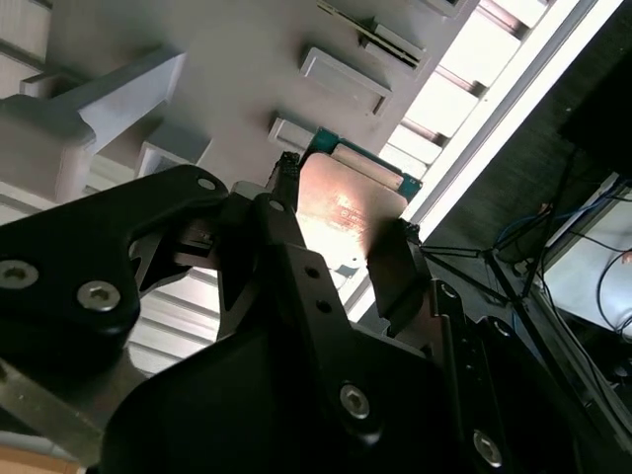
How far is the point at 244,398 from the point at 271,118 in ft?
0.74

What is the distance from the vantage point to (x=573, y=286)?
50.13 inches

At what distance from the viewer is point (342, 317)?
0.08 metres

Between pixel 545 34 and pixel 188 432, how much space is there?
0.29 meters

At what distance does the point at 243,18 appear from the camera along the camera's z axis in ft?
0.75

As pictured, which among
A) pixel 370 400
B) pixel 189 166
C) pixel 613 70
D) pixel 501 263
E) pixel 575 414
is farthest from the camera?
pixel 501 263

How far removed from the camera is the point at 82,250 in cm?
7.0

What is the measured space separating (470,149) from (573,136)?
1016 millimetres

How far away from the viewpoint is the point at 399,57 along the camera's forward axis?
22.0cm

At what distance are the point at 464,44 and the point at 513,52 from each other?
0.03 metres

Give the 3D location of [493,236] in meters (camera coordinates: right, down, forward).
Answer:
(0.609, 0.005, 1.330)

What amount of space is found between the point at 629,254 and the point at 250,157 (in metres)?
1.37

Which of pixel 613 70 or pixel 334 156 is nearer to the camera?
pixel 334 156

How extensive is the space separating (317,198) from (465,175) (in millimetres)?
188

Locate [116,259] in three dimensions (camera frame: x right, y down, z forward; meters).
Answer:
(-0.036, 0.004, 0.072)

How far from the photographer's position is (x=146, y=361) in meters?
0.41

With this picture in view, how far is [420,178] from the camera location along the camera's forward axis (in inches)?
11.56

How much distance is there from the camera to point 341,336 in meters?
0.07

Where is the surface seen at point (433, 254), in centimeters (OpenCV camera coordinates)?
(37.1, 6.0, 122.7)

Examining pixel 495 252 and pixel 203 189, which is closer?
pixel 203 189

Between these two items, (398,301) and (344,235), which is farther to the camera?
(344,235)

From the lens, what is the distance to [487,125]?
0.27 metres

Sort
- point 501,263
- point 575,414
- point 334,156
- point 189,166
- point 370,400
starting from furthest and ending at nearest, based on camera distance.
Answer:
point 501,263, point 334,156, point 189,166, point 575,414, point 370,400
